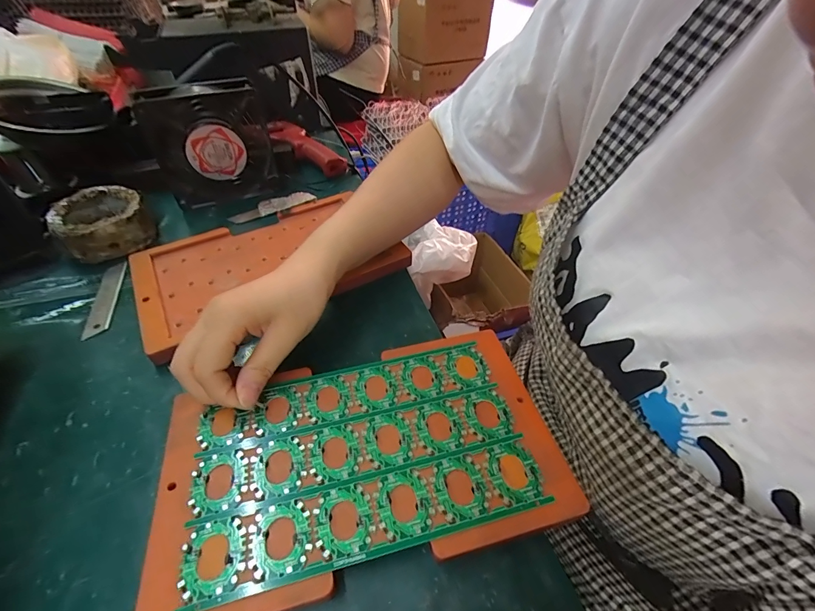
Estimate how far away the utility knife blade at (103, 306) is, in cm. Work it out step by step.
Opposite edges: (118, 263), (94, 336)
Actual size ≈ 7.1 cm
Size in pixels = √((118 − 94)² + (336 − 263)²) = 77 px
Focal length ≈ 380 px
Depth = focal length × actual size ÷ size in pixels = 380 × 7.1 ÷ 77 = 35.0 cm
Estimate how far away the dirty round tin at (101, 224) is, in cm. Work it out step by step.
Opposite edges: (46, 225), (156, 226)
Actual size ≈ 11.7 cm
Size in pixels = √((156 − 46)² + (226 − 225)²) = 110 px
Depth = focal length × actual size ÷ size in pixels = 380 × 11.7 ÷ 110 = 40.4 cm
